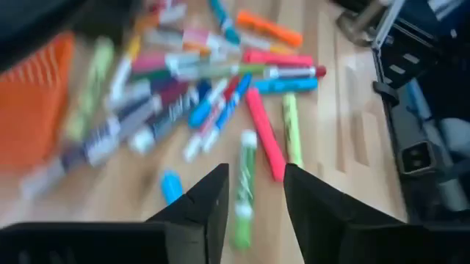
Would it be wrong to deny that the yellow-green marker @ column 77, row 123 is to the right of the blue marker @ column 209, row 140, from the camera's perspective? no
Cutting the photo along a vertical line between the green-capped marker @ column 244, row 202 and the yellow-green marker @ column 77, row 123, which half, left or right, would the green-capped marker @ column 244, row 202 end up in? right
With columns numbered from the right edge, is the column shift that would bring the orange basket @ column 33, row 81 to the centre negative or positive? negative
